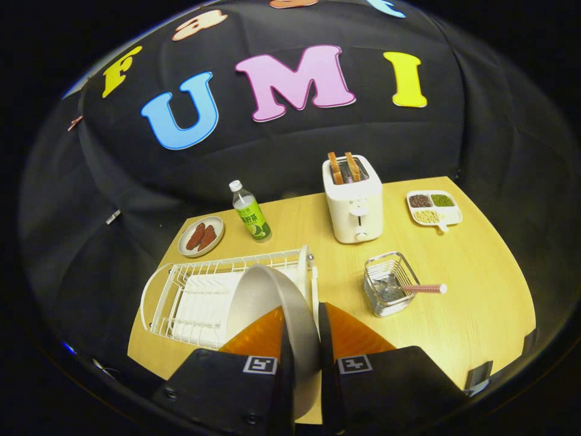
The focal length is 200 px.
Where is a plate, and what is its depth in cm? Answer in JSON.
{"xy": [213, 221], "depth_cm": 67.4}
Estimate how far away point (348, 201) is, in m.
0.386
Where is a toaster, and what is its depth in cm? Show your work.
Location: (353, 197)
Opposite edges: (327, 203), (381, 193)
Size in the image = √((381 - 327)² + (203 - 193)²) = 55 px
True size ≈ 11.4 cm
Depth = focal length · true size / size in the image = 200 · 11.4 / 55 = 41.5 cm
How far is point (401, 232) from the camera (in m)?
0.473
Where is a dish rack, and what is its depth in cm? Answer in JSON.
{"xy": [189, 320], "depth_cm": 38.3}
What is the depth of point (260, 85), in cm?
45.5
